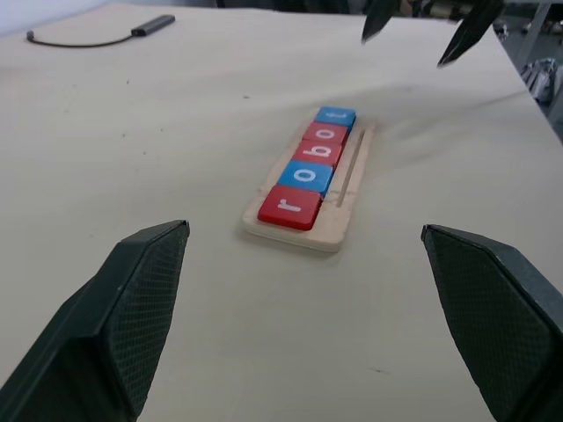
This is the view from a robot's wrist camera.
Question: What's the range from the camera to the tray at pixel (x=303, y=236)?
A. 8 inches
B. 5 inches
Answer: A

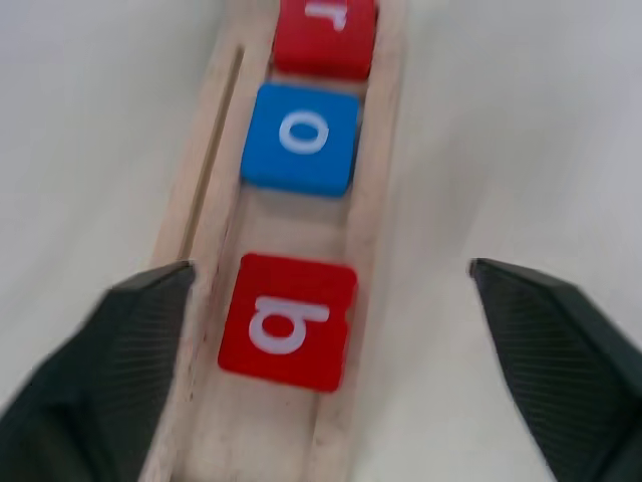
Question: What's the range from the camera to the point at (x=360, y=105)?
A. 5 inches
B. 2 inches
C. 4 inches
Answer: A

